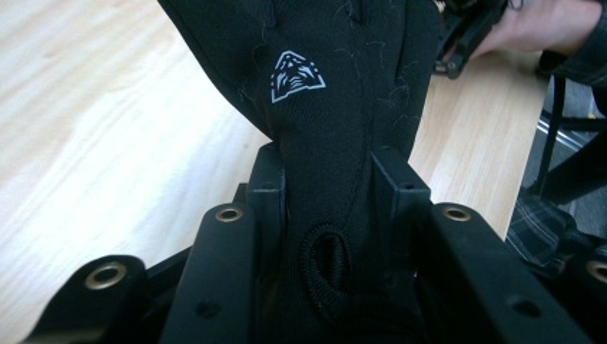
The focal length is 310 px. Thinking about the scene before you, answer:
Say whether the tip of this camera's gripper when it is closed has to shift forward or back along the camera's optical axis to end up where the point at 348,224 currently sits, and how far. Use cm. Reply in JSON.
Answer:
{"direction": "back", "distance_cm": 2.1}

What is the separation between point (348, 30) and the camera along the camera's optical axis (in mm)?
105

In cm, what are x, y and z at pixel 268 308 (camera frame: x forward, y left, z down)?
(8.3, 0.9, 3.7)

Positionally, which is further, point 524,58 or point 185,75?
point 524,58

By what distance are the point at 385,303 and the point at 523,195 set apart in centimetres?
40.8

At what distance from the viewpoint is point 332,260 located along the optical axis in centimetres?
8.7

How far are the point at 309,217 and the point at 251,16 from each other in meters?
0.068

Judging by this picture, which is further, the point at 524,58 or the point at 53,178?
the point at 524,58

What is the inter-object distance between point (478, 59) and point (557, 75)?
0.082 m

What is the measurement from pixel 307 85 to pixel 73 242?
0.703ft

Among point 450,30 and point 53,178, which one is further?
point 450,30

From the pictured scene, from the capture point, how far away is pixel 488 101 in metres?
0.326

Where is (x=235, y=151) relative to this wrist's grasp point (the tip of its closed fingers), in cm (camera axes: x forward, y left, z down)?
(14.7, 6.7, -1.9)

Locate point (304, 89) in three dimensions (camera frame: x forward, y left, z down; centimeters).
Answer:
(9.8, 0.0, -2.6)

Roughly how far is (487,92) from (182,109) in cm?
30.9

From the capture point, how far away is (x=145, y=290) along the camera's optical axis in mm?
64

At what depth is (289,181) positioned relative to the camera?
0.307ft

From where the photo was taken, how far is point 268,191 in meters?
0.084

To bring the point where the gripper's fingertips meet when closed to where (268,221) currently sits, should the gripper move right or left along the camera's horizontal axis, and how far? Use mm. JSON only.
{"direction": "left", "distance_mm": 20}

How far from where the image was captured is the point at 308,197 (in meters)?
0.091

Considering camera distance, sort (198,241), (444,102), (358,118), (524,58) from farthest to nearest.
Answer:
(524,58)
(444,102)
(358,118)
(198,241)

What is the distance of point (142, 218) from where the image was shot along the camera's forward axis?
22.8 centimetres

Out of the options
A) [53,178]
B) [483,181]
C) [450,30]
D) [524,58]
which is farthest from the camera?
[524,58]

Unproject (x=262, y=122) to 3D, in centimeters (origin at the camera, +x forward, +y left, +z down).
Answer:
(11.8, 1.6, -1.9)

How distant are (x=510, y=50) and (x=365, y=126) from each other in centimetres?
36.5

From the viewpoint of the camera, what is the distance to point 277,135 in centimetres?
10.2

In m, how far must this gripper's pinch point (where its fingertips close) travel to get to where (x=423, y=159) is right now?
0.202
